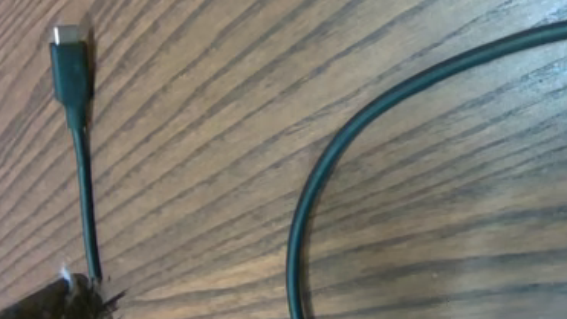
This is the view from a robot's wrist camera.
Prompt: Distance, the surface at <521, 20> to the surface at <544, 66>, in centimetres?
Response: 1.1 centimetres

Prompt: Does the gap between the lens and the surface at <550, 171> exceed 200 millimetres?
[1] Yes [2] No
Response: 2

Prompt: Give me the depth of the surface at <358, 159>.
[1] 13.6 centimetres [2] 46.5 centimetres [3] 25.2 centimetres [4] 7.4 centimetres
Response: 1

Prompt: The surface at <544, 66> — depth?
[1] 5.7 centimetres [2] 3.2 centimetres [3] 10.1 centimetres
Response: 3

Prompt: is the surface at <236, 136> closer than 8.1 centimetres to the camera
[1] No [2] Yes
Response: 1

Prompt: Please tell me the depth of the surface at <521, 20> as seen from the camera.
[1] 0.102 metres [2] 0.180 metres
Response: 1

